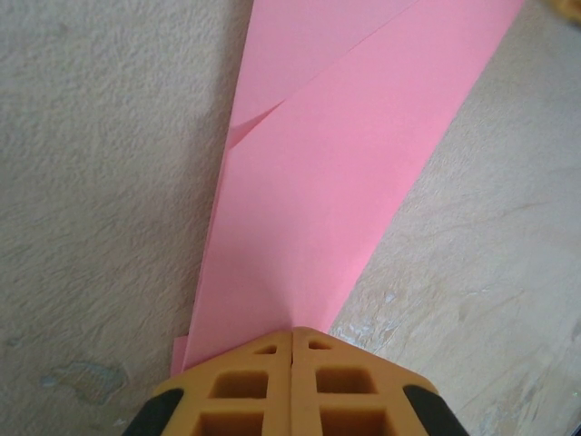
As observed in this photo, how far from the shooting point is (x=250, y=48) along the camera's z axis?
6.8 cm

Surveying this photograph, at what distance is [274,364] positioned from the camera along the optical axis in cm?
7.2

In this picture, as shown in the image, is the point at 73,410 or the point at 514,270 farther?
the point at 514,270

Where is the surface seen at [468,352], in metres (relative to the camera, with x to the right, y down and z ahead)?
(0.079, 0.059, 0.152)

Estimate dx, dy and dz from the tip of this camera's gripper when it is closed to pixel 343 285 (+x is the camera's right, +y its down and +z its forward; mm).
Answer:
(15, -15, 5)

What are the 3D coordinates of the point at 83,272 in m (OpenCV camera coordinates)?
(-0.037, 0.010, 0.064)

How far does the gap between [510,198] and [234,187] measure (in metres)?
0.115

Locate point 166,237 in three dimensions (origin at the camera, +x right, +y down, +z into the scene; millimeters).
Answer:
(-24, 4, 70)

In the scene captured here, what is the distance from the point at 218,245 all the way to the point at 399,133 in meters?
0.056

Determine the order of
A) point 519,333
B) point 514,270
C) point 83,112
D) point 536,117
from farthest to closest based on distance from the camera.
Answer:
1. point 519,333
2. point 514,270
3. point 536,117
4. point 83,112

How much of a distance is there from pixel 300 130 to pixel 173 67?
2.8cm

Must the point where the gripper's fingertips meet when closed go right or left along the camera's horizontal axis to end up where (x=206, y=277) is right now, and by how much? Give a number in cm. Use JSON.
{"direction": "left", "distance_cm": 1.8}

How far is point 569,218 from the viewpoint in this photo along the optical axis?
0.170 meters

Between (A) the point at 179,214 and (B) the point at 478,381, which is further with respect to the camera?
(B) the point at 478,381

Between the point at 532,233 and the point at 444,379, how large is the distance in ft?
0.241

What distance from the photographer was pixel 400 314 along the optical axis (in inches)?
4.63

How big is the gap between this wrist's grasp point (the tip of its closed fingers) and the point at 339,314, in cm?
1.8

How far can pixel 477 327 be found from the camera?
149mm

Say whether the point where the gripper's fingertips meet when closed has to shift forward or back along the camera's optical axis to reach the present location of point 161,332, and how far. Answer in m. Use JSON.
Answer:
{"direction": "back", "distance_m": 0.019}

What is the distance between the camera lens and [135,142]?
0.063 meters

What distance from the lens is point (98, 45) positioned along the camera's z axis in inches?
2.20

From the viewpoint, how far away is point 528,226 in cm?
15.0

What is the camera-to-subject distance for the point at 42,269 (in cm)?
6.0

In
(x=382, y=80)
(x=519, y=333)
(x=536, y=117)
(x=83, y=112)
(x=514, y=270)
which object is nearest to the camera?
(x=83, y=112)

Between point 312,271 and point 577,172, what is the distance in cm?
14.9

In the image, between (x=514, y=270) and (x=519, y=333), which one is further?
(x=519, y=333)

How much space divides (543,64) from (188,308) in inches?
5.57
